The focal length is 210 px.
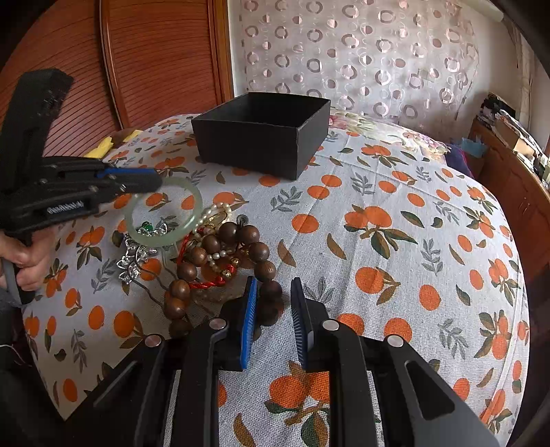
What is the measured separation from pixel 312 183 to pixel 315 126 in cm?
6.3

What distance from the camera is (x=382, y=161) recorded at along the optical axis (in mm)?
233

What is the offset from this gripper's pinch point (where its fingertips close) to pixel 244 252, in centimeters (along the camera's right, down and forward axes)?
(-2.1, -2.3, 1.4)

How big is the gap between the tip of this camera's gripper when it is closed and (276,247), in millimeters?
36

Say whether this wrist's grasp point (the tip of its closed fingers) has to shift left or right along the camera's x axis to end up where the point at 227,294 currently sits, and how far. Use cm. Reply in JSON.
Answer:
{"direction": "left", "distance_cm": 3.1}

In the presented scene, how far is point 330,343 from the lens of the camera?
0.071 m

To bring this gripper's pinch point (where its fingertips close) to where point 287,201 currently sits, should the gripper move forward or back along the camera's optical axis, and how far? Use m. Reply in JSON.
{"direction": "forward", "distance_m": 0.057}

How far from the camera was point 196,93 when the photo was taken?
0.978 m

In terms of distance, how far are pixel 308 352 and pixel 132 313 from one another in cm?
12.5

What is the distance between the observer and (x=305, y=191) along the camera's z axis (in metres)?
0.196

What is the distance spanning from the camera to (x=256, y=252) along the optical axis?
0.436 feet

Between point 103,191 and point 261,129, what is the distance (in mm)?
141

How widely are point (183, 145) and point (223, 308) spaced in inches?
10.84

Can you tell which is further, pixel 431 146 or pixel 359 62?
pixel 359 62

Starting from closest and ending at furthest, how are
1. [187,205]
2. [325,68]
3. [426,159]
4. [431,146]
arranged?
[187,205], [426,159], [431,146], [325,68]

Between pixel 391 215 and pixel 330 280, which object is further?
pixel 391 215

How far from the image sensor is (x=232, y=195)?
195 millimetres

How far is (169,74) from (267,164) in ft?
3.441

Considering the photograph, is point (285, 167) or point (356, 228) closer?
point (356, 228)

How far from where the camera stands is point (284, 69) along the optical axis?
1630 millimetres

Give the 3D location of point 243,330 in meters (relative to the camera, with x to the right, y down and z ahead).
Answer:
(-0.012, 0.039, 0.078)

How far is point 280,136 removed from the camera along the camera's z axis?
17.3 centimetres

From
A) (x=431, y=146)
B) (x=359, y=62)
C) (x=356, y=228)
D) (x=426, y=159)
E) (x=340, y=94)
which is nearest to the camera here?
(x=356, y=228)

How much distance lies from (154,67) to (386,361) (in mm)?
1177

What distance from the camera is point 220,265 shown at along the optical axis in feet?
0.459

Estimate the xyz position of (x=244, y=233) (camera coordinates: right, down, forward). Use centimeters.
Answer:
(-1.9, 0.1, 13.8)

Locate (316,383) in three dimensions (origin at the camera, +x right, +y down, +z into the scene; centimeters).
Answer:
(2.3, 8.3, 9.3)
